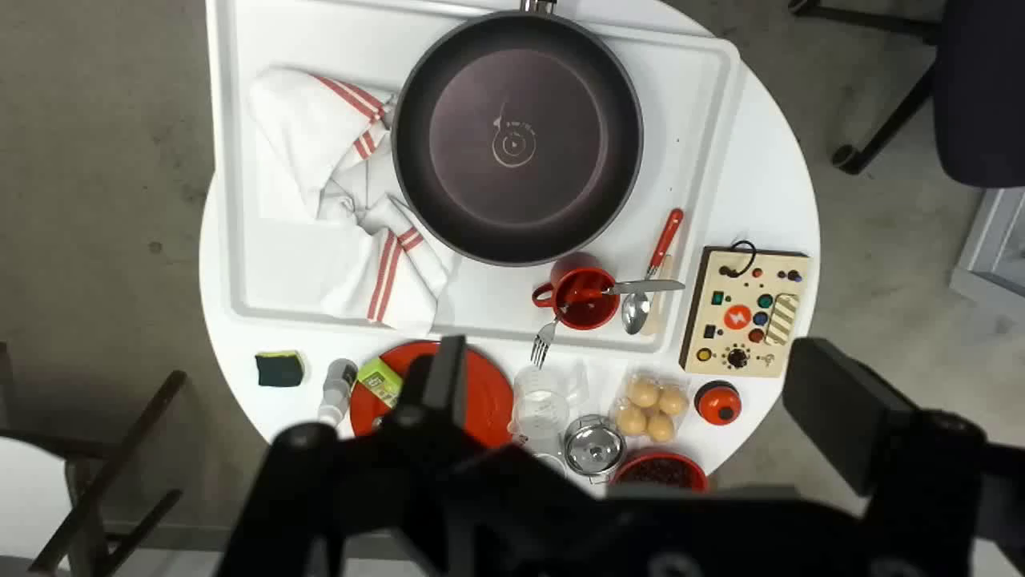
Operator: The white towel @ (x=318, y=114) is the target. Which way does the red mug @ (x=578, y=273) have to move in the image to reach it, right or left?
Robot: Left.
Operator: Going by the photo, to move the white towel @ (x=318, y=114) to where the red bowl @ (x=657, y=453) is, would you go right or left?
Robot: Right.
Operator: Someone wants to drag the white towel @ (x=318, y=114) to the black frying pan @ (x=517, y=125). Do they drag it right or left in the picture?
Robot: Right.
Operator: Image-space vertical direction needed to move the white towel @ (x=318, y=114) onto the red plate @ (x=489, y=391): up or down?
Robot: Down.
